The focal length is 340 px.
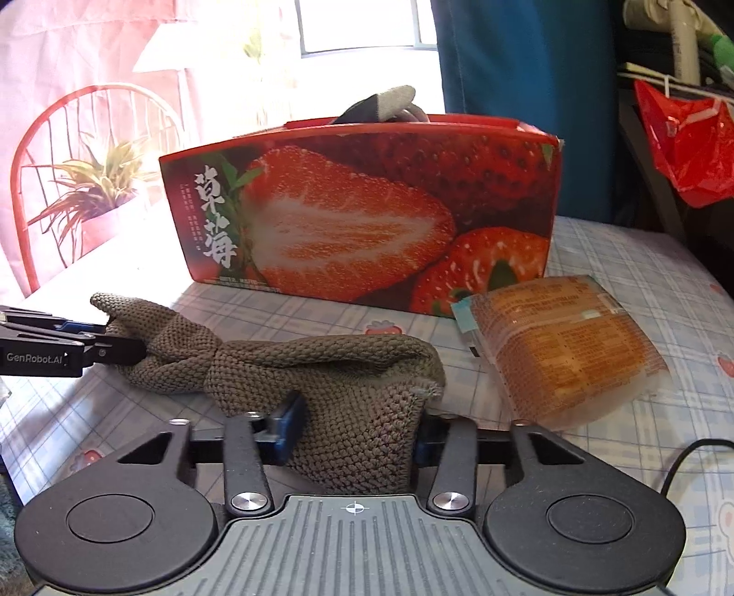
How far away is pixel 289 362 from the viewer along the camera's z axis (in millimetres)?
153

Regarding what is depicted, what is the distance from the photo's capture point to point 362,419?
0.387 ft

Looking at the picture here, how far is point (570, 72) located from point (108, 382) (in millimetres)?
621

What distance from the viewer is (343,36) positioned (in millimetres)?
1585

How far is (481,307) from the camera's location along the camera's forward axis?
188 mm

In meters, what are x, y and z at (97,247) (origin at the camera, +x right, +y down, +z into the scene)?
(-0.461, -0.133, 0.489)

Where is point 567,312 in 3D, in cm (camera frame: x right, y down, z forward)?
(11.7, -0.4, 15.9)

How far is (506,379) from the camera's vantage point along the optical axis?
15.5cm

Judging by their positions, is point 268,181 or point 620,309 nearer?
point 620,309

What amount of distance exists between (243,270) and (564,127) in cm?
46.5

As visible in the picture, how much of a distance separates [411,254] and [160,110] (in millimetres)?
668

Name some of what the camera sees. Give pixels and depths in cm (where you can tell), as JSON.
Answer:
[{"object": "open strawberry box", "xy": [367, 220], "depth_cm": 21.3}, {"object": "cable", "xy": [677, 460]}, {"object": "cloth", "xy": [321, 362], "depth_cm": 15.3}, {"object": "wrapped bread pack", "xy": [564, 349], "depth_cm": 14.2}]

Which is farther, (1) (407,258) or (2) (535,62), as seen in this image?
(2) (535,62)

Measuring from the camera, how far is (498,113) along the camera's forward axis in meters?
0.409

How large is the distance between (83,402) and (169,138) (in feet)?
2.058

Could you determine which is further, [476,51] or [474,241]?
[476,51]

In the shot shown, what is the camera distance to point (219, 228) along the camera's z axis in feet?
0.863

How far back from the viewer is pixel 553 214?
16.5 cm
